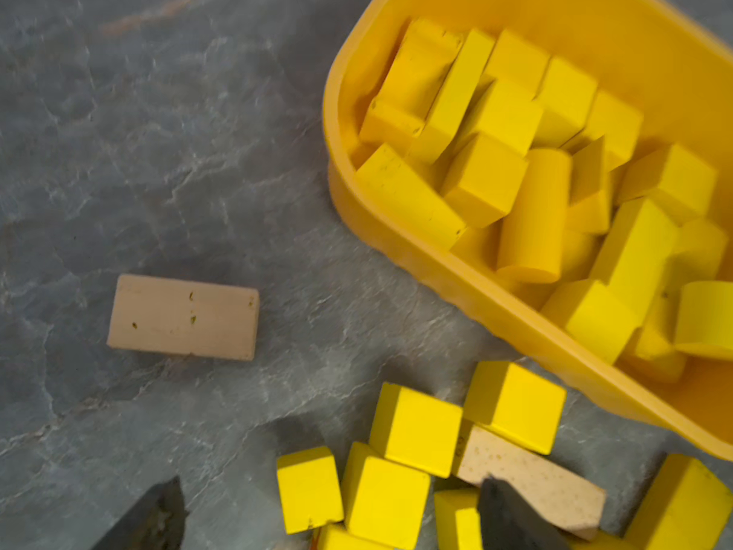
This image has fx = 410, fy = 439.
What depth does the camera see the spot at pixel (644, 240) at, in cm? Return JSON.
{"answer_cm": 23.6}

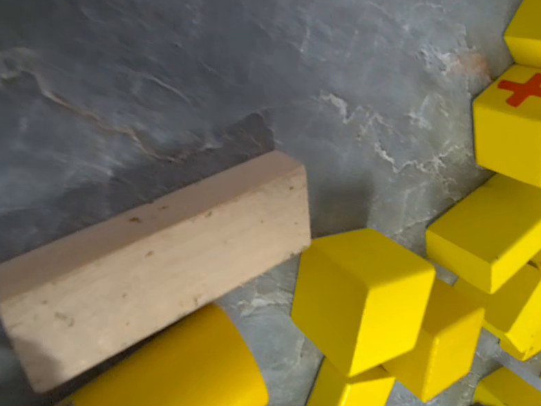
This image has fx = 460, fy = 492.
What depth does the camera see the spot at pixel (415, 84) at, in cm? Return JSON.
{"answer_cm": 15.7}

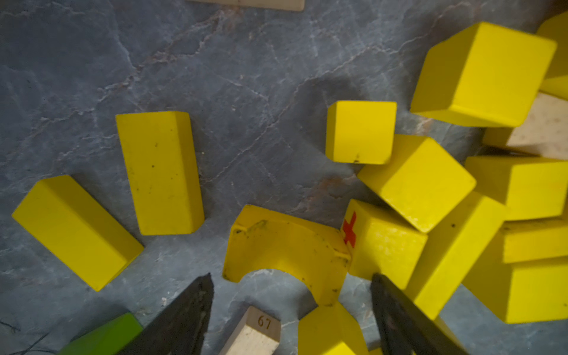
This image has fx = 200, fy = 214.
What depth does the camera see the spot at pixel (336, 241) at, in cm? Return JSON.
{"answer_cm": 10.6}

